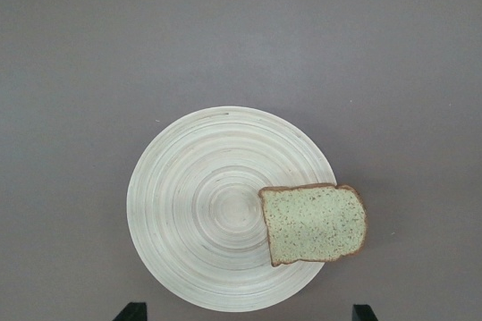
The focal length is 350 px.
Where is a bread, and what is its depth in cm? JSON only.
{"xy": [317, 223], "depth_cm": 47.8}
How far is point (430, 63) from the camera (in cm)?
49.1
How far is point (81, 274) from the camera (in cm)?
53.3
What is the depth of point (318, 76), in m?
0.49
